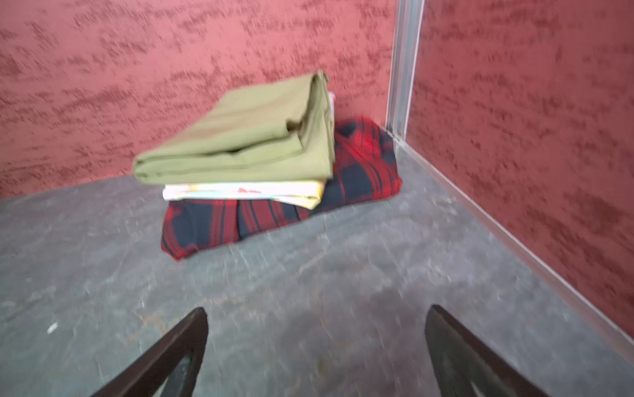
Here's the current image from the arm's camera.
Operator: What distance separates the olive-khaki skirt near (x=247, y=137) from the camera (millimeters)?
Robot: 221 millimeters
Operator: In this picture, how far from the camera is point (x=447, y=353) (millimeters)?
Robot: 76 millimeters
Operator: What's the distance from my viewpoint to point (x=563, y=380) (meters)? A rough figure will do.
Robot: 0.15 meters
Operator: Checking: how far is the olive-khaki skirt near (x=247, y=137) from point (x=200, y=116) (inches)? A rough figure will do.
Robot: 10 inches
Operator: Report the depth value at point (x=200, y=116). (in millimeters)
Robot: 418 millimeters
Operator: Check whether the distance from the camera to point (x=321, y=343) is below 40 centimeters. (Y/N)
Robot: Y
